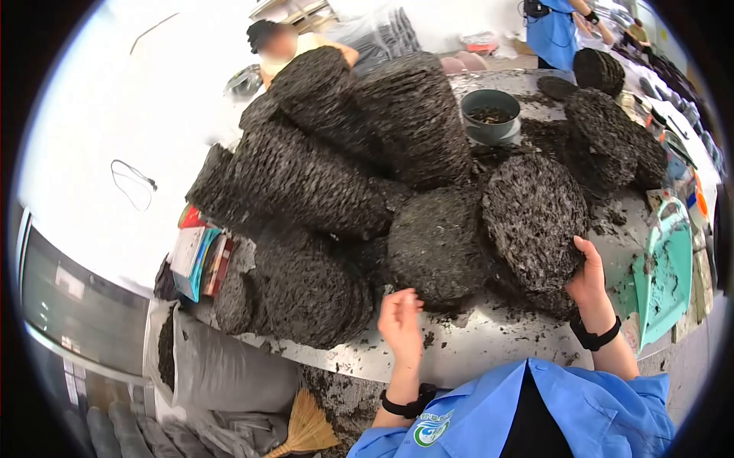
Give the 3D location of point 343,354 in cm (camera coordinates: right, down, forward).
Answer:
(-7.9, 29.5, 53.6)

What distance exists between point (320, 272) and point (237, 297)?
327mm

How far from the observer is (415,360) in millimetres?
340

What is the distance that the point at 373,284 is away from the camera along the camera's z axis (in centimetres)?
58.3

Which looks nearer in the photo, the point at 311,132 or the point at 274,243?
the point at 311,132

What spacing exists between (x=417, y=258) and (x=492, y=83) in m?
0.87

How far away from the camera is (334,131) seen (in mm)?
552

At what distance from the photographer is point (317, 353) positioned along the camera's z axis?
56.0 cm

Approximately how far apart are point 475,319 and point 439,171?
0.34m

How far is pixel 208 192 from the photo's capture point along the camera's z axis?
526 millimetres

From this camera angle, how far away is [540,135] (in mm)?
560

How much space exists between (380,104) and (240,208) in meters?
0.49

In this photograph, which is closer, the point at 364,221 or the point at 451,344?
the point at 451,344

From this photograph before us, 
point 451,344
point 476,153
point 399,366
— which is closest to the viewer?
point 399,366

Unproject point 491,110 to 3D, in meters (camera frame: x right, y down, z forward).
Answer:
(0.395, -0.432, 0.647)

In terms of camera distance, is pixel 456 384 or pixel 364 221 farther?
pixel 364 221

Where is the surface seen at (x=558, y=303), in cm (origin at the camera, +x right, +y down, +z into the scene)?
(37.1, 13.5, 35.7)

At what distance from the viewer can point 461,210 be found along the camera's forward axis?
39.9 centimetres

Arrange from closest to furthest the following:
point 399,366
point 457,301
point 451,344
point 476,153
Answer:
point 399,366
point 457,301
point 451,344
point 476,153

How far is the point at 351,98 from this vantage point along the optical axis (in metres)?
0.49

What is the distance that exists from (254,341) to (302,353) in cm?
23.2

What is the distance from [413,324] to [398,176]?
1.201ft

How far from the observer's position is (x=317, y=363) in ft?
1.82
